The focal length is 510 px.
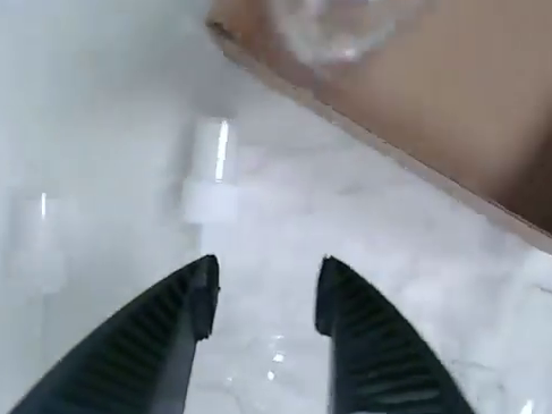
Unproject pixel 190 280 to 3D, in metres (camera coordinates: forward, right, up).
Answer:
(0.123, -0.021, -0.018)

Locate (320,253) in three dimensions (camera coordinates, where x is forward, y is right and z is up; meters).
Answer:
(0.210, 0.018, -0.019)

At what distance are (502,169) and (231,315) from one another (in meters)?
0.123

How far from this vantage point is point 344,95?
0.205 m

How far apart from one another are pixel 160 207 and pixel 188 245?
2.0cm

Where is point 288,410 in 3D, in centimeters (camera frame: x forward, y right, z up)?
(21.5, 0.5, -8.6)

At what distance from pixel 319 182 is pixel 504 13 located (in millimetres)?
94

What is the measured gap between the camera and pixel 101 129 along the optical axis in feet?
0.680

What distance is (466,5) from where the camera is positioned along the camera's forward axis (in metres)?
0.200

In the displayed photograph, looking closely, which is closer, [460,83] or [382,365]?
[382,365]

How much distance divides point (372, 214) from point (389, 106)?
0.044 m

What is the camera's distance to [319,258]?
21.0 centimetres

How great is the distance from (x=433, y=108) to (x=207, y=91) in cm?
8.9

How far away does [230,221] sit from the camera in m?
0.210

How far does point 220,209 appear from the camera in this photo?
20.9 centimetres

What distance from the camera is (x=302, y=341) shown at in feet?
0.699

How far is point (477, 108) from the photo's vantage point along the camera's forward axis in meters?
0.204

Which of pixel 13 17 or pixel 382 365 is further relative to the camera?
pixel 13 17

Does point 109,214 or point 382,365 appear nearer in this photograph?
point 382,365

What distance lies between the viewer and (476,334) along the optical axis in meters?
0.212

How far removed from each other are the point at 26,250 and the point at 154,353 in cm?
14.0
